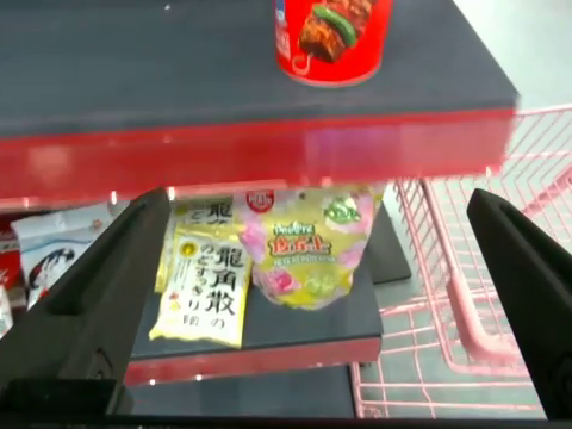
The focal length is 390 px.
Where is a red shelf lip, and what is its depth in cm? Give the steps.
Pixel: (14, 173)
Edges: (208, 126), (212, 191)
Size in the image = √((212 − 208)² + (191 − 126)²) = 65 px
True size ≈ 3.8 cm
Distance = focal length × true size ÷ size in the image = 390 × 3.8 ÷ 65 = 22.8 cm
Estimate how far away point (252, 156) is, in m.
0.223
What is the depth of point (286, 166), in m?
0.230
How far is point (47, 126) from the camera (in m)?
0.207
